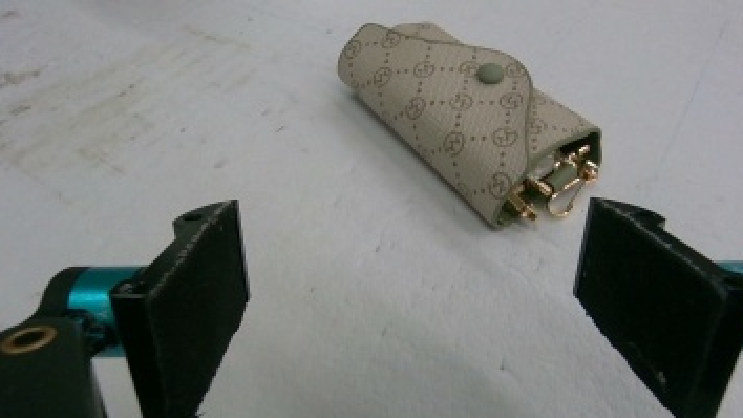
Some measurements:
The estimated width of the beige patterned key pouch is 51 mm.
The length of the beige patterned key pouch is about 105 mm.
